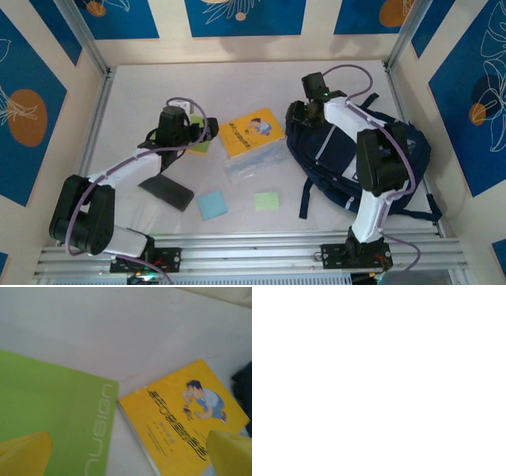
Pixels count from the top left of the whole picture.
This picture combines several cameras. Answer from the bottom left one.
Question: With 0.2 metres more along my pointing direction, would I still be short of the green notebook at (51, 417)?
Answer: no

Question: Lateral shift needed to align the end effector with the green notebook at (51, 417) (m)? Reply in plain English.
Answer: Seen from the wrist camera, the green notebook at (51, 417) is offset from the fingertips by 0.094 metres to the left.

